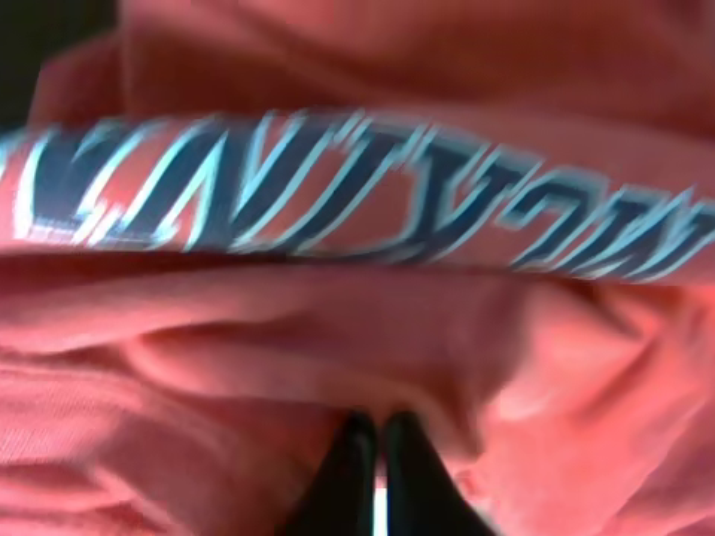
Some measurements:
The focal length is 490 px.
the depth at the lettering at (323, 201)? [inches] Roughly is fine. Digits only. 4
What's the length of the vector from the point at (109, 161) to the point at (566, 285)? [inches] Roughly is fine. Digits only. 4
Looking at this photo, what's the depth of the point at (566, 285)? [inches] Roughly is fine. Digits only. 5
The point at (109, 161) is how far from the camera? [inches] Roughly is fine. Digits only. 4
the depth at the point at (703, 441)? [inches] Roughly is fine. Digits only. 5
